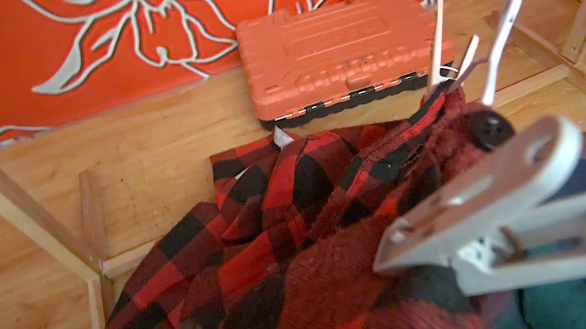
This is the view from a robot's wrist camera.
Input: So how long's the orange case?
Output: 10.1 in
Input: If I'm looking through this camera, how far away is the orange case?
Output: 19.1 in
